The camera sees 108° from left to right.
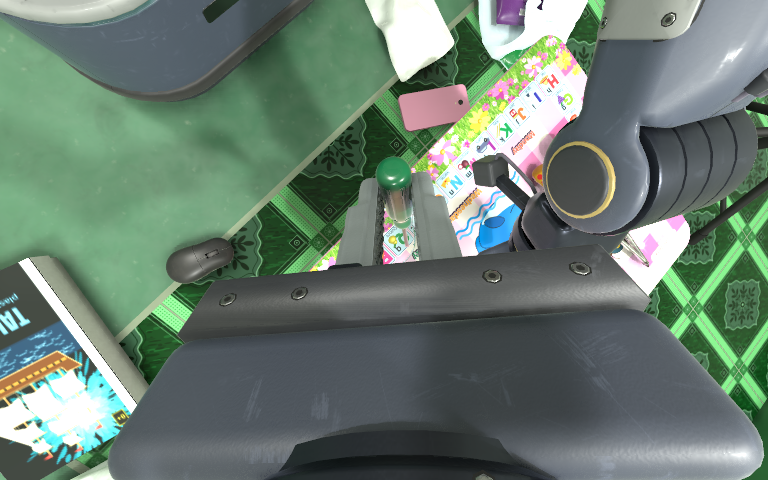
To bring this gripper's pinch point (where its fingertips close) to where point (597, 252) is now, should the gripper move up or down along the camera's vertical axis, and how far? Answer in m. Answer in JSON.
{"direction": "down", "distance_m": 0.032}

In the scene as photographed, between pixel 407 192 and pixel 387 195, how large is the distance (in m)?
0.01

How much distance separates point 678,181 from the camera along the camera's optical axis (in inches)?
4.93

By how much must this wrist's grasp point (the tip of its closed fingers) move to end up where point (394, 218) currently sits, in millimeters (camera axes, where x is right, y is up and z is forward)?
(-1, -15, 19)

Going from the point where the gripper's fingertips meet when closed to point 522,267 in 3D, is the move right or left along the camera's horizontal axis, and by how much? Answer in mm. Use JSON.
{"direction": "right", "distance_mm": 28}

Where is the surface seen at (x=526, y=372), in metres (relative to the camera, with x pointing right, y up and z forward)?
(0.026, -0.024, 0.050)

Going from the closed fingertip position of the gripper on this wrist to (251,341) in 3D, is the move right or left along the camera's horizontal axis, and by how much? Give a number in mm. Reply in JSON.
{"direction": "left", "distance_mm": 38}

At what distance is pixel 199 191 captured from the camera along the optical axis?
0.52 meters

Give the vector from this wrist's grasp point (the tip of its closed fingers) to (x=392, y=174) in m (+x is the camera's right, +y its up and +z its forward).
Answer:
(-0.003, 0.003, -0.026)

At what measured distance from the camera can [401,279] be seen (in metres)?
0.07

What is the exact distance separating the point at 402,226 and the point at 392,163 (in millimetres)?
68

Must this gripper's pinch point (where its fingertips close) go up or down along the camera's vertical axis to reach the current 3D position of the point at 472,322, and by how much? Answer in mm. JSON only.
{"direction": "down", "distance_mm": 46}

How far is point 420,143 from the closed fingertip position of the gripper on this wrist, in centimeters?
48.3

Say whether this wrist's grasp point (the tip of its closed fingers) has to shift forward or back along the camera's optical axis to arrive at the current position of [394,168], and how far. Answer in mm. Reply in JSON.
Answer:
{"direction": "back", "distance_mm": 26}

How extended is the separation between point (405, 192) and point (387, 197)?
0.034ft

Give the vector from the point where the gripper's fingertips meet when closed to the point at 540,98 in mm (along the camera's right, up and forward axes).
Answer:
(204, 162, 216)

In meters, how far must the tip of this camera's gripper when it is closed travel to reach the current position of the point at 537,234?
0.11

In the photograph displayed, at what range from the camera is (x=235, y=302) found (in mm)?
76

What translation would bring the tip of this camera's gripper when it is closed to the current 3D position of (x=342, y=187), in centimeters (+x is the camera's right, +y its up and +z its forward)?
(-9.2, 7.9, 41.1)

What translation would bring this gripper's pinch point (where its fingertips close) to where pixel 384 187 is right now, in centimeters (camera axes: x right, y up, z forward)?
(-0.7, -0.3, -2.3)
